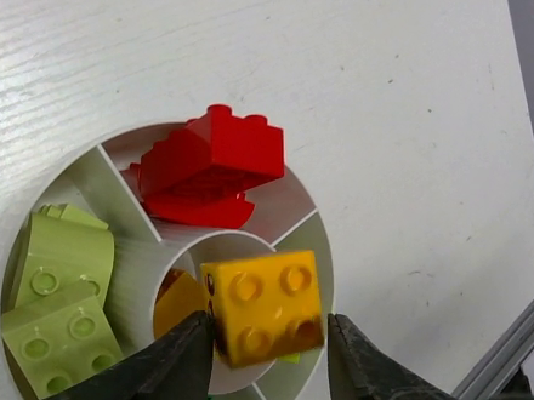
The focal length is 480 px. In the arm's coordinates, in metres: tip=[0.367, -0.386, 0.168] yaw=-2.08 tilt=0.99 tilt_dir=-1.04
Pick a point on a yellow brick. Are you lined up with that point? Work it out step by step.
Yellow brick: pixel (263, 300)
Going straight down, the gripper lands at: (268, 324)
Error right in the picture ≈ -0.006 m
Error up in the picture ≈ 0.009 m
Picture right, in the arm's axes = (cos(yaw), sin(yaw)) = (cos(-2.08), sin(-2.08)) = (-0.487, -0.873)
Picture up, in the arm's axes = (-sin(yaw), cos(yaw)) = (0.873, -0.487)
Move = error right × picture right + error up × picture up = -0.006 × (-0.487, -0.873) + 0.009 × (0.873, -0.487) = (0.011, 0.001) m
Goal = tip + move = (0.367, -0.386) + (0.011, 0.001) = (0.378, -0.385) m
Distance to move = √(0.011² + 0.001²) = 0.011 m
Lined up (within 0.02 m)? 0.011 < 0.02, so yes
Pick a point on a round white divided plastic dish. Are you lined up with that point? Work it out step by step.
Round white divided plastic dish: pixel (166, 245)
Going straight down, the gripper lands at: (268, 324)
Error right in the picture ≈ -0.014 m
Error up in the picture ≈ 0.024 m
Picture right, in the arm's axes = (cos(yaw), sin(yaw)) = (cos(-2.08), sin(-2.08)) = (-0.487, -0.873)
Picture up, in the arm's axes = (-sin(yaw), cos(yaw)) = (0.873, -0.487)
Move = error right × picture right + error up × picture up = -0.014 × (-0.487, -0.873) + 0.024 × (0.873, -0.487) = (0.028, 0.001) m
Goal = tip + move = (0.367, -0.386) + (0.028, 0.001) = (0.395, -0.385) m
Distance to move = √(0.028² + 0.001²) = 0.028 m
Lined up (within 0.02 m)? 0.028 ≥ 0.02, so no
